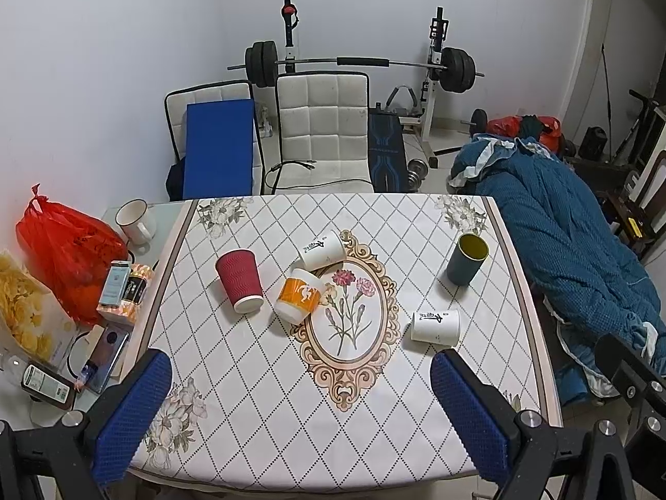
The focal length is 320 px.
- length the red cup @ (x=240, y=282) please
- 13 centimetres
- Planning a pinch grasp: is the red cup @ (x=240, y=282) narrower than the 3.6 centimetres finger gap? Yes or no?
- no
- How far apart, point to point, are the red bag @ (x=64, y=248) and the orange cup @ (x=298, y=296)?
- 53 centimetres
